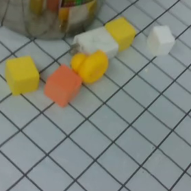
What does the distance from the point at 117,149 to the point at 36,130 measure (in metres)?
0.112

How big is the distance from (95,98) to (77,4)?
0.133 m

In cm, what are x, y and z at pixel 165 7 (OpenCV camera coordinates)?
(12.3, -15.4, 74.4)

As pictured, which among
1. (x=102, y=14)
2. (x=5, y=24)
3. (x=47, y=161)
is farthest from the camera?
(x=102, y=14)

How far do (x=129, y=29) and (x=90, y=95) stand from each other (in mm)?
123

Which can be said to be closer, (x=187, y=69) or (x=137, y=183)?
(x=137, y=183)

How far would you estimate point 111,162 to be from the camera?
0.547 metres

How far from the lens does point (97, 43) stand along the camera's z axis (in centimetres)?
61.0

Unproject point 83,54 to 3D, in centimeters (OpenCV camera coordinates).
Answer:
(-1.8, -5.9, 59.6)

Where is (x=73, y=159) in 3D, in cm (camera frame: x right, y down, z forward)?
(-2.8, 8.4, 53.5)

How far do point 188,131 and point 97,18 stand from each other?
0.237 metres

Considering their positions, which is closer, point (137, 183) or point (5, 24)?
point (137, 183)

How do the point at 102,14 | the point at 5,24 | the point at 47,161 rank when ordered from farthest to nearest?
the point at 102,14, the point at 5,24, the point at 47,161

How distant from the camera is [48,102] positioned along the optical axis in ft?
1.875

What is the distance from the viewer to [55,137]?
54.6 cm

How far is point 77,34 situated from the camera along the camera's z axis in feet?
2.140

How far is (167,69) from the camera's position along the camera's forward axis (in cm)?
66.5

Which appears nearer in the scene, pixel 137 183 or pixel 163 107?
pixel 137 183

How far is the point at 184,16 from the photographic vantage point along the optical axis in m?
0.746

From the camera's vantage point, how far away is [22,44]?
0.616m

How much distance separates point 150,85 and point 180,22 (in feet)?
0.531

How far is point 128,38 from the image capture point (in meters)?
0.638
